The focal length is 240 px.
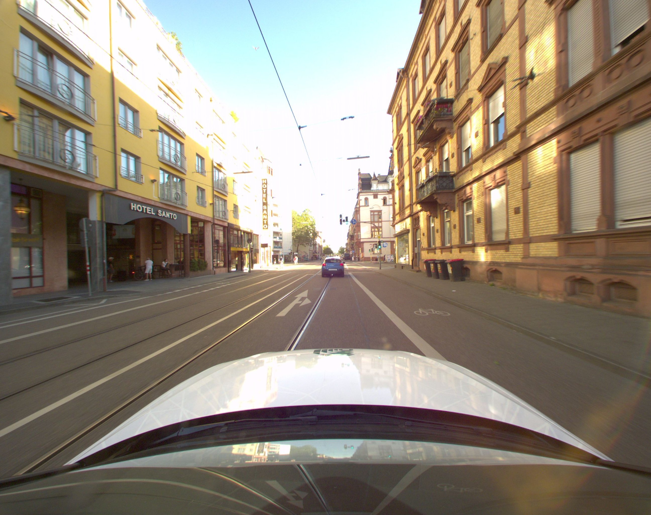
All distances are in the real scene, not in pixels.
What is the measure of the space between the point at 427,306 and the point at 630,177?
5.11 meters

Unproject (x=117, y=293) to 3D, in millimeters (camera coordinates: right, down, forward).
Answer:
(-10551, 1806, 12087)

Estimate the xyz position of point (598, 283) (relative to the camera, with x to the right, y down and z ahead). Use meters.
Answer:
(6.17, 0.62, 5.61)

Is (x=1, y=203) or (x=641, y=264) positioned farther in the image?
(x=1, y=203)

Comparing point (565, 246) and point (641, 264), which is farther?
point (565, 246)

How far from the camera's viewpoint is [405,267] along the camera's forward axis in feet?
72.1

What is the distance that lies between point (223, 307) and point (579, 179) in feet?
35.0

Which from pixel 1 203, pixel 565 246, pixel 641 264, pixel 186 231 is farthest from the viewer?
pixel 186 231

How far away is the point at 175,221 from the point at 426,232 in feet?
59.2

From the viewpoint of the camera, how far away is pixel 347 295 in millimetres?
9242

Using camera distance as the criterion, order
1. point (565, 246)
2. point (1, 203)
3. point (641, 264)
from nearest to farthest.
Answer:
point (641, 264) < point (565, 246) < point (1, 203)

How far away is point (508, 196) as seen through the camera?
884 centimetres

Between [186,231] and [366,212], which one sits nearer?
[186,231]

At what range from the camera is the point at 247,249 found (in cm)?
3000

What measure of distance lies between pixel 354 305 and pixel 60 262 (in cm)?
1593

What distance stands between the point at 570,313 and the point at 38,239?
20.7 m

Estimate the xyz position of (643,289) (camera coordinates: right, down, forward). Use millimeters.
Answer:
(6090, 642, 4727)

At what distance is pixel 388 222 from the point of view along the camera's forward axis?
59420 millimetres

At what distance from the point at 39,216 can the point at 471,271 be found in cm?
2110

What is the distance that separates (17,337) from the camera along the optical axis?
5.15 meters

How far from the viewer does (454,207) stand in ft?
42.0

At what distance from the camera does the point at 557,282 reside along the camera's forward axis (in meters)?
6.60

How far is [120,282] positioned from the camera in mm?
16851
